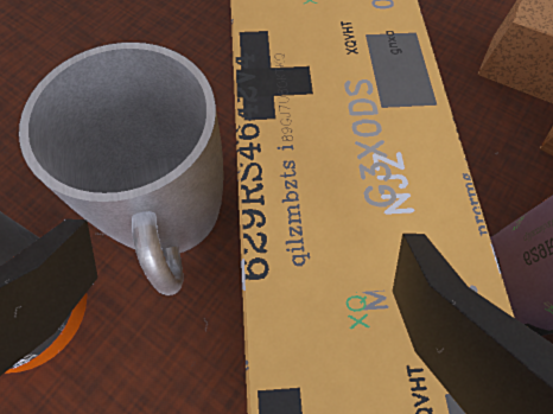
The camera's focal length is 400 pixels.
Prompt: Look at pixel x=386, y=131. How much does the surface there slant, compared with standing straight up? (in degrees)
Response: 90 degrees.

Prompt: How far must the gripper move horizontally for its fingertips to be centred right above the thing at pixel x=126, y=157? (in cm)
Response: 9.5 centimetres.

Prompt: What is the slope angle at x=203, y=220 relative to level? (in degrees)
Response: 84 degrees.

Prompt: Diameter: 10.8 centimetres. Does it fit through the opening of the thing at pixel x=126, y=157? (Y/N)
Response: N.

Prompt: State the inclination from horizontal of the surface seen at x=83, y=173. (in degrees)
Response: 86 degrees.

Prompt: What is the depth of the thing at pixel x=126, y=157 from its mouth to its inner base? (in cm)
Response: 8.5 centimetres.

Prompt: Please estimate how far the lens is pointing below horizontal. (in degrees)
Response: 66 degrees.

